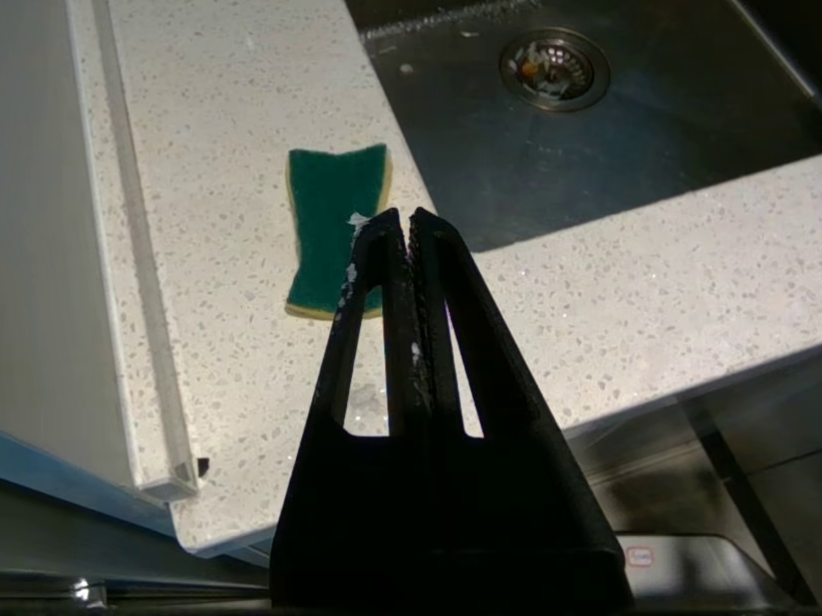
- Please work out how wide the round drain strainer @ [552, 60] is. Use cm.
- 11.5 centimetres
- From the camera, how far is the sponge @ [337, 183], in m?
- 0.362 metres
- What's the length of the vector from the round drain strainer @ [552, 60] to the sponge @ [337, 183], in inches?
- 17.0 inches
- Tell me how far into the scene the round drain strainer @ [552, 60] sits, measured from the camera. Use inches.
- 27.2 inches
